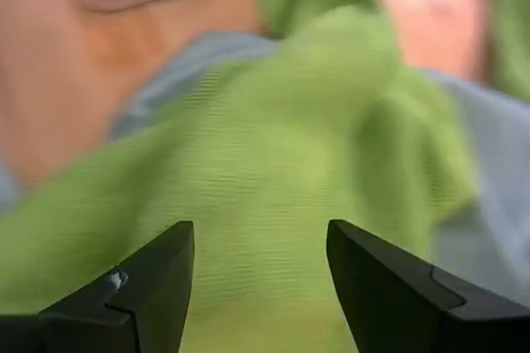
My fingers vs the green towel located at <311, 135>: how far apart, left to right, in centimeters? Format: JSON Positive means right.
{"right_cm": 2.0}
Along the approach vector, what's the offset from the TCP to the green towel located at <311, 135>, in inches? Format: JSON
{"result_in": 1.9}
